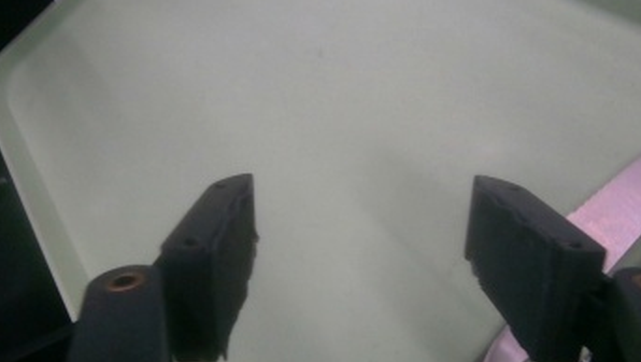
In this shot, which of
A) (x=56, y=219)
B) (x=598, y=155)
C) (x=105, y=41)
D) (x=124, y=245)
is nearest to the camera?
(x=598, y=155)

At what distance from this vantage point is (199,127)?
0.22 meters

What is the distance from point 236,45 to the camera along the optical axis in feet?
0.77

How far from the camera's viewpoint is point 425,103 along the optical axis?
0.18m

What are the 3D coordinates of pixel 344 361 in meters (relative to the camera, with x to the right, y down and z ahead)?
(0.009, 0.069, 0.155)

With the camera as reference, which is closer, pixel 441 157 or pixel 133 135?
pixel 441 157

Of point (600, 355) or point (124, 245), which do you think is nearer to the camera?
point (600, 355)

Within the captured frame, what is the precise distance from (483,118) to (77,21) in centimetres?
29.8

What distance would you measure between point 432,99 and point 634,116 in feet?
0.24

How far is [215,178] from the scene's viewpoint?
0.21m

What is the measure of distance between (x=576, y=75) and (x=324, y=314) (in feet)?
0.46

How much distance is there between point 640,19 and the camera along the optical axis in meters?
0.15

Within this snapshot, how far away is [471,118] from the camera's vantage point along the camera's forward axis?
170 millimetres

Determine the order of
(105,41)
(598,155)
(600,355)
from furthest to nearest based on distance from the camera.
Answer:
(105,41) → (598,155) → (600,355)

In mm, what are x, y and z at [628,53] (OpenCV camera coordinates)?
(121, -50, 156)

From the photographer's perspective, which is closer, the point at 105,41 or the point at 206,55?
the point at 206,55

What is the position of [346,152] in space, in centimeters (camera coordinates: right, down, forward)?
(1.2, -1.3, 18.5)

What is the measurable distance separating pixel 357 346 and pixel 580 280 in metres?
0.10

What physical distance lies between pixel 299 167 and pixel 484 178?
0.10 m

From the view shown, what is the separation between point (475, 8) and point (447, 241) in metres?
0.11

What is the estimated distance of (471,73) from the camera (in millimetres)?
177

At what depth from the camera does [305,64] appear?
0.693ft

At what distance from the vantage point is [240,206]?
0.286 ft
